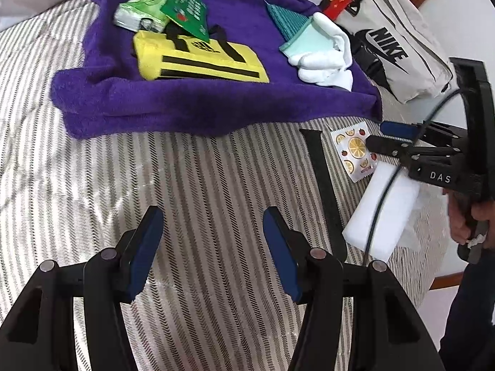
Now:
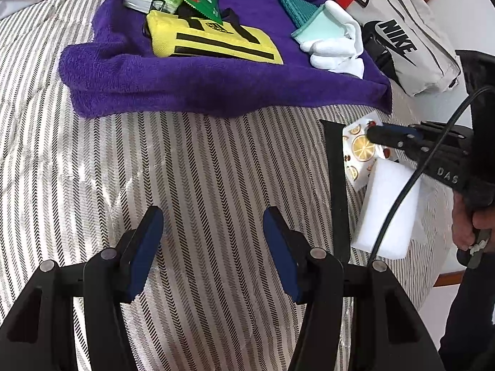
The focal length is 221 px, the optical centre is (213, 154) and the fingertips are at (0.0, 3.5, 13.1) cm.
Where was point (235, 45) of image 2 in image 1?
[220, 65]
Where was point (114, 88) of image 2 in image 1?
[103, 111]
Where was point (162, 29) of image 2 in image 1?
[149, 52]
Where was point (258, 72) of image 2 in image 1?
[243, 92]
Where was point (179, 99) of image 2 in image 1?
[167, 120]
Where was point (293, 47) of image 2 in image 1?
[282, 61]
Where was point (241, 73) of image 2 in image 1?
[226, 93]
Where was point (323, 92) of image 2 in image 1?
[311, 107]
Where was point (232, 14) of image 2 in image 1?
[220, 31]
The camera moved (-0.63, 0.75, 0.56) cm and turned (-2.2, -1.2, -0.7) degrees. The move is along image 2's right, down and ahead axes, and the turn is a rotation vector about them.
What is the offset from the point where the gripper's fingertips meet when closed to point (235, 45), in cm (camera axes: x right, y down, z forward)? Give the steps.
In image 1: (220, 65)
Lens distortion: too large to triangulate
Estimated depth ≈ 14.2 cm
Right of the camera ≈ 1.6 cm
Down from the camera ≈ -7.7 cm
From the fingertips = (right, down, depth) - fingertips = (1.6, -7.7, 14.2) - (0.0, 3.5, 13.1) = (1.6, -11.2, 1.1) cm
Would the fingertips close on that exact spot? no
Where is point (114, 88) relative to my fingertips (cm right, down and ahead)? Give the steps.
In image 1: (103, 111)
Lens distortion: too large to triangulate
Estimated depth ≈ 11.5 cm
Right of the camera ≈ -5.7 cm
Down from the camera ≈ -3.8 cm
From the fingertips = (right, down, depth) - fingertips = (-5.7, -3.8, 11.5) - (0.0, 3.5, 13.1) = (-5.7, -7.3, -1.6) cm
Would the fingertips close on that exact spot? no
